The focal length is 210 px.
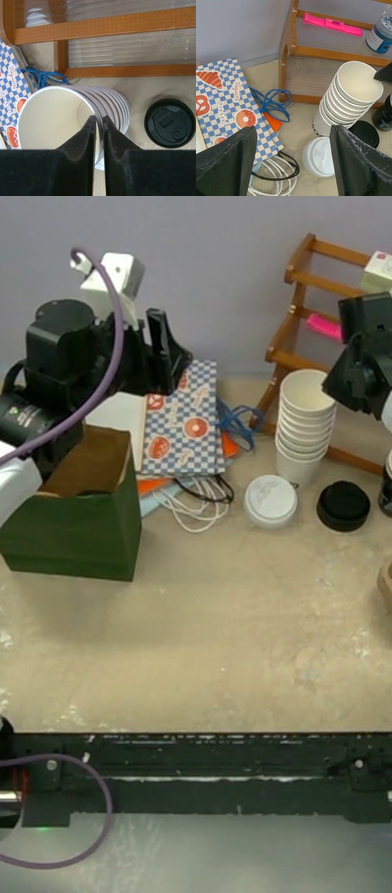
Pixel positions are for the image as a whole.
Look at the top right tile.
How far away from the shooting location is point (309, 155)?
0.47 meters

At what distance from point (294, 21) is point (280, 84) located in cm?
16.5

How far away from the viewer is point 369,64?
19.27 inches

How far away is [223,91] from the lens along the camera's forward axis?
0.50m

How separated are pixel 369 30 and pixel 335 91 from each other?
0.28m

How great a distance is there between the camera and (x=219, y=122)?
0.47m

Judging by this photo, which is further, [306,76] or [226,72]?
[306,76]

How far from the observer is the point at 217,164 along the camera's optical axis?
0.277 feet

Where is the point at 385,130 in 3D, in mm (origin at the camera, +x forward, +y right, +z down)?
(568, 253, 88)

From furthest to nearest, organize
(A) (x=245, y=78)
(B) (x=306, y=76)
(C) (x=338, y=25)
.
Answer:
(B) (x=306, y=76)
(A) (x=245, y=78)
(C) (x=338, y=25)

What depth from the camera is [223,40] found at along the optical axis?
1.723ft

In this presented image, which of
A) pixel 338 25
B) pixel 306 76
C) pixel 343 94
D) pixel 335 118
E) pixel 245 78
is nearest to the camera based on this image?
pixel 343 94

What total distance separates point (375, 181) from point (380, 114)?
0.53 meters

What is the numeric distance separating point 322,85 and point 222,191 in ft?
1.80

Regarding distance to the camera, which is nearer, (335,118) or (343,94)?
(343,94)

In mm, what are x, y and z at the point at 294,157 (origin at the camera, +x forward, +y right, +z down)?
(505, 3, 142)

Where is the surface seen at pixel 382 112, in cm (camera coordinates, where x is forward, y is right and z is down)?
(54.3, 23.3, 3.9)

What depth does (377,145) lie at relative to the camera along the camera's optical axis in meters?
0.53

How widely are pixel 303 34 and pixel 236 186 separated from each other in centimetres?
43.1

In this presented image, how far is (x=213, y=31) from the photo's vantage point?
489 millimetres

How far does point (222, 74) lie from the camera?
52.3 cm

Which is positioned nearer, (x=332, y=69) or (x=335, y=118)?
(x=335, y=118)

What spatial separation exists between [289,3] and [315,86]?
0.23 meters
